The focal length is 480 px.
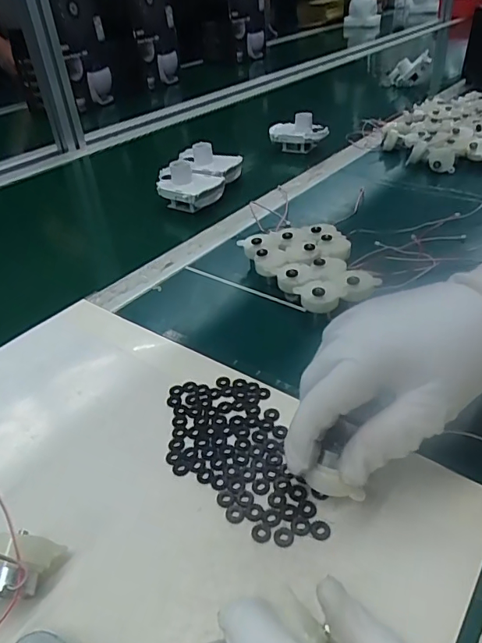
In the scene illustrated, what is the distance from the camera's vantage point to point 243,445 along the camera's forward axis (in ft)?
1.015

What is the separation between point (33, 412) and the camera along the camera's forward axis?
341mm

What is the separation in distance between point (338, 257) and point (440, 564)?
0.275 m

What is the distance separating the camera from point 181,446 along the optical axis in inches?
12.31

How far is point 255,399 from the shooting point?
341mm

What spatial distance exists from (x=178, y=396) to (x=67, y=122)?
2.250ft

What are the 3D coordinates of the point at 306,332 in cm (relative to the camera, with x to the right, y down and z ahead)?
(5.6, 1.0, 41.0)

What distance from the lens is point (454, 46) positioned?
196.8cm

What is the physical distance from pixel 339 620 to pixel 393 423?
0.309 ft

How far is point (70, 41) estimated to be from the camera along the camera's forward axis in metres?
1.057

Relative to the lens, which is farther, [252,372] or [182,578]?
[252,372]

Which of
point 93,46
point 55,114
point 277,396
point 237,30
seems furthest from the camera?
point 237,30

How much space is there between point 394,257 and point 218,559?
0.339 metres

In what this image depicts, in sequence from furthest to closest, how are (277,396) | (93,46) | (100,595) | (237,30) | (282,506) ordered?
(237,30), (93,46), (277,396), (282,506), (100,595)

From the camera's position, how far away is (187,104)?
1.057 meters

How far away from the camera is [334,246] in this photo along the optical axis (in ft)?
1.508

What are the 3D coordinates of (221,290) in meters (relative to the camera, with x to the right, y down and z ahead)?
(-0.020, -0.030, 0.469)

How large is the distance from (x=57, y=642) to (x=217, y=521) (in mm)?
96

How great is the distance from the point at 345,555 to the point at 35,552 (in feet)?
0.519

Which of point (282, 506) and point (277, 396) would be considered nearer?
point (282, 506)

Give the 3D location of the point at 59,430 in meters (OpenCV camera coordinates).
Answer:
(-0.124, 0.075, 0.327)

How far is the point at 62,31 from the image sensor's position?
40.85 inches

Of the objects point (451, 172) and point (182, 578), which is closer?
point (182, 578)
